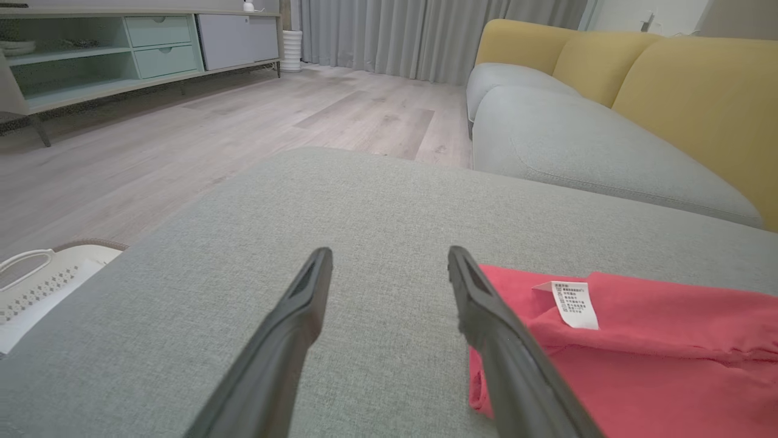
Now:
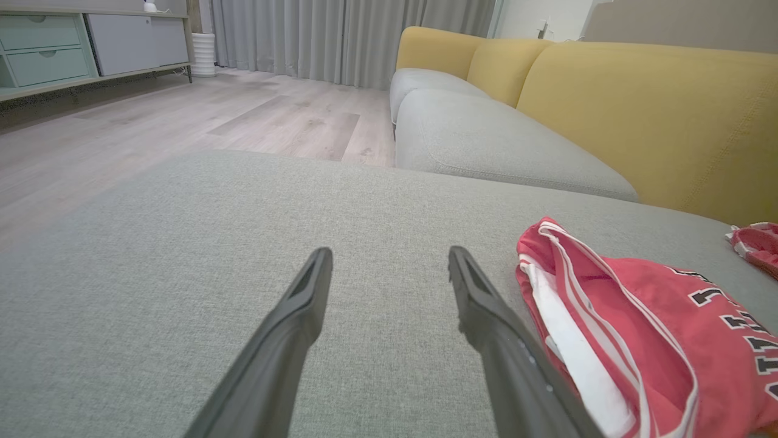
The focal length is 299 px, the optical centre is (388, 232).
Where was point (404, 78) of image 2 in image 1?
[485, 74]
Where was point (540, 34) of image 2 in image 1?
[643, 26]
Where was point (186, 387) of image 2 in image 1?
[321, 374]
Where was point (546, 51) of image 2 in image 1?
[652, 47]
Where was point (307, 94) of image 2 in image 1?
[383, 89]
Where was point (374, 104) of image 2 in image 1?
[449, 100]
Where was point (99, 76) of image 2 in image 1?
[205, 71]
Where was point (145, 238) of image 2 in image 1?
[272, 228]
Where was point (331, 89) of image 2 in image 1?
[407, 84]
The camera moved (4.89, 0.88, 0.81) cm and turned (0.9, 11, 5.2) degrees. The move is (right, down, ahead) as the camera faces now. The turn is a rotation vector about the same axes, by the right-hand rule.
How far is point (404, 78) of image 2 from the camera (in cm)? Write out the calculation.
In image 1: (485, 74)
Lens distortion: small
Without the rotation = (485, 74) rotated by (-0.9, -11, -5.2) degrees = (411, 80)
Shift in x = 411 − 404 = 7 px, too small to triangulate
Depth by eye ≈ 203.7 cm
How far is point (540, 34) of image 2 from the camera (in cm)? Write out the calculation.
In image 1: (643, 26)
Lens distortion: too large to triangulate
Depth by eye ≈ 202.4 cm
